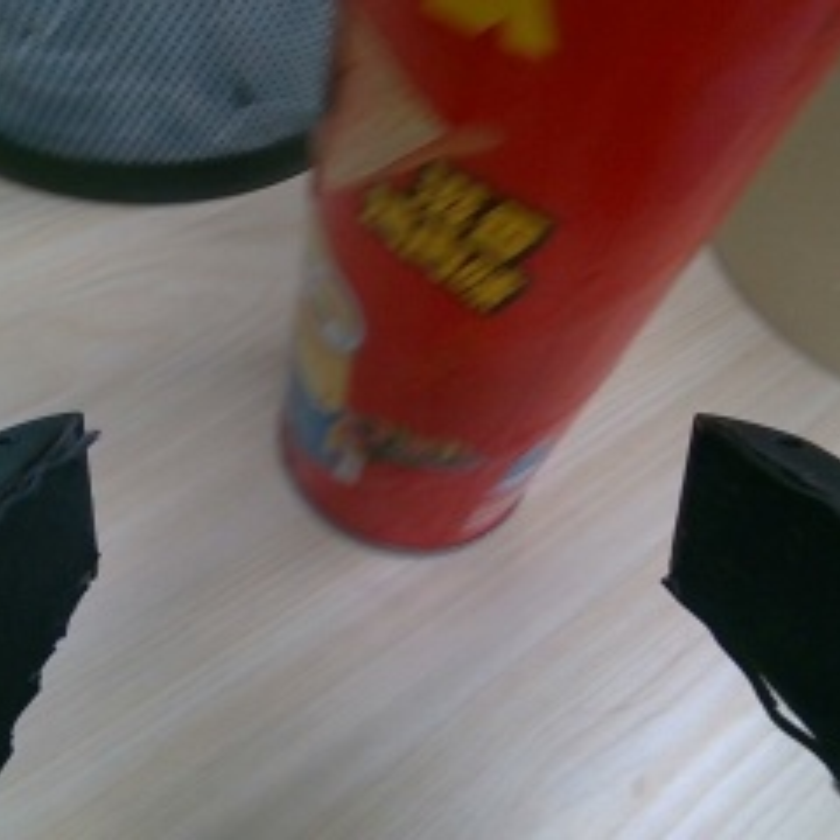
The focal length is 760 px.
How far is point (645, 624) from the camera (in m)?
0.191
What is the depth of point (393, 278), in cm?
12.2
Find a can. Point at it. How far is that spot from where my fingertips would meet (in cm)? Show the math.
Where the fingertips would meet: pixel (391, 463), depth ≈ 11.2 cm
Can: pixel (551, 131), depth ≈ 9.2 cm
Forward = object depth - fingertip depth = 9.2 - 11.2 = -2.0 cm
Right of the fingertips ≈ 1.8 cm
Down from the fingertips ≈ -4.2 cm
Total distance = sqrt(forward^2 + right^2 + down^2) = sqrt((-2.0)^2 + 1.8^2 + (-4.2)^2) = 5.0 cm
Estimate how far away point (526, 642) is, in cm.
18.5
